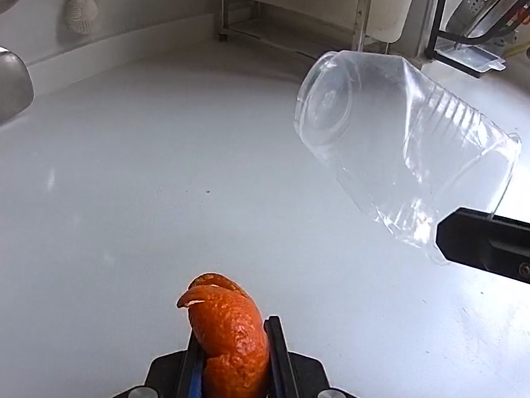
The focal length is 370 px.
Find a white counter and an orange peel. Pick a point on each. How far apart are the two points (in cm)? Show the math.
White counter: at (26, 252), depth ≈ 21.8 cm
Orange peel: at (230, 360), depth ≈ 9.3 cm
Gap in the image plane ≈ 14.0 cm
Depth gap = 21.8 − 9.3 = 12.5 cm
Distance = √(gap in the image plane² + depth gap²) = √(14.0² + 12.5²) = 18.8 cm
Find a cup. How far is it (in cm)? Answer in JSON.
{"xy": [406, 149], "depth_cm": 13.4}
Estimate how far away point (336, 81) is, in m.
0.145
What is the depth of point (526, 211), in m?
0.261
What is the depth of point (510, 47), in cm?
45.4
